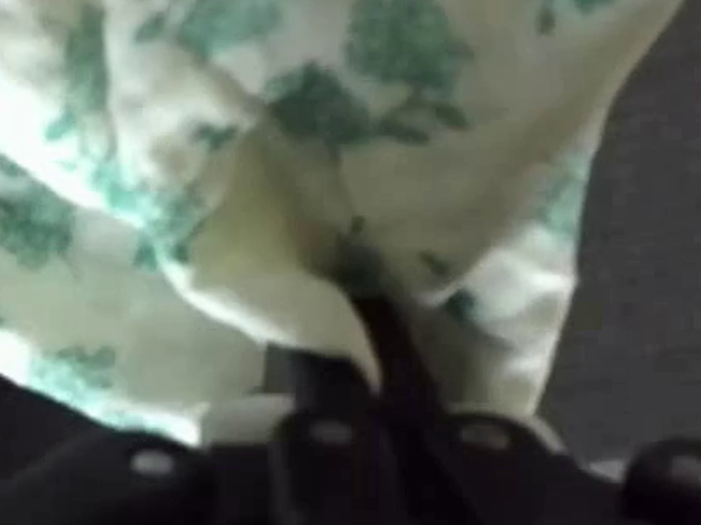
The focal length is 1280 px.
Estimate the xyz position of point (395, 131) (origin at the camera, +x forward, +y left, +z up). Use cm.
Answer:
(15.8, -0.5, 1.6)

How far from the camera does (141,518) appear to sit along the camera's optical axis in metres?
0.112

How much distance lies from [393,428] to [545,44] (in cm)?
4.9

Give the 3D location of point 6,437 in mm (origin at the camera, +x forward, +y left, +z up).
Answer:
(557, 154, -79)

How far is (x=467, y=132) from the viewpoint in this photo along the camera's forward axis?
0.158 metres

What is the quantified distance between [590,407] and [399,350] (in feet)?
1.064

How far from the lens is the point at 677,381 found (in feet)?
1.489

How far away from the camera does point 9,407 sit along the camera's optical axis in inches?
22.03

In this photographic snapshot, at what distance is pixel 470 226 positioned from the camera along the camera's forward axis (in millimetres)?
162

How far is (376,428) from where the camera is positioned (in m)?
0.135

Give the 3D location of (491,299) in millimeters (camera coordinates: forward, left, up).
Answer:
(165, -17, -5)

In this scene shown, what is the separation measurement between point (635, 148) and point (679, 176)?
0.019 m

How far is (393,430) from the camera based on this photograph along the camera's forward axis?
0.139m

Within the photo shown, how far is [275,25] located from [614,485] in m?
0.065

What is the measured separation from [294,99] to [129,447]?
0.180ft

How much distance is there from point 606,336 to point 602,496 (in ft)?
1.148

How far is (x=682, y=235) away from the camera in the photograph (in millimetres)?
463

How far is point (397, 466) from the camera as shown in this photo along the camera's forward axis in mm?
132
